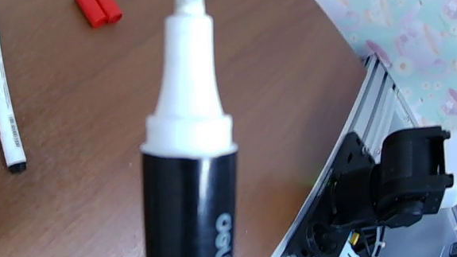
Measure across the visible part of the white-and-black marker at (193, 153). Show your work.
True span: about 1.5 cm
Opposite edges: (142, 153), (236, 153)
Span in the image = 236 - 142 = 94 px
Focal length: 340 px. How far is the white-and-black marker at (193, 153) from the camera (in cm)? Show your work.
Distance = focal length * true span / span in the image = 340 * 1.5 / 94 = 5.4 cm
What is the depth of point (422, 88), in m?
0.508
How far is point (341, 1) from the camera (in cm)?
53.1
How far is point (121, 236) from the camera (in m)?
0.236
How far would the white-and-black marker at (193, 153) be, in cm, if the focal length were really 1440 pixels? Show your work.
Distance = focal length * true span / span in the image = 1440 * 1.5 / 94 = 23.0 cm
